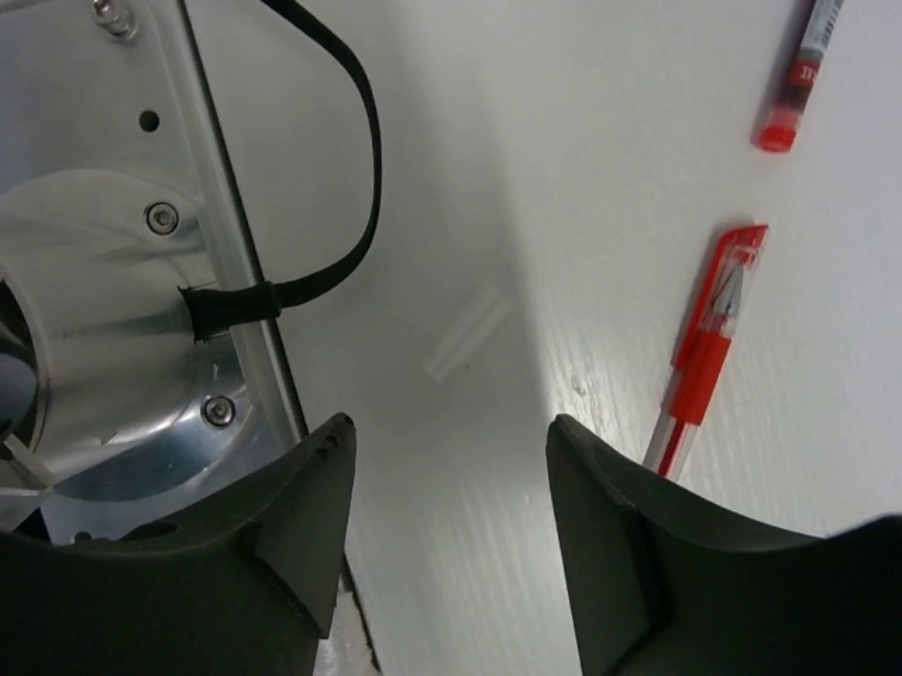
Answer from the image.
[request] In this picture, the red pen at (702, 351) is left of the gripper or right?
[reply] right
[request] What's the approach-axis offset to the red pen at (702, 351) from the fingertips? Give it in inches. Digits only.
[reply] 1.2
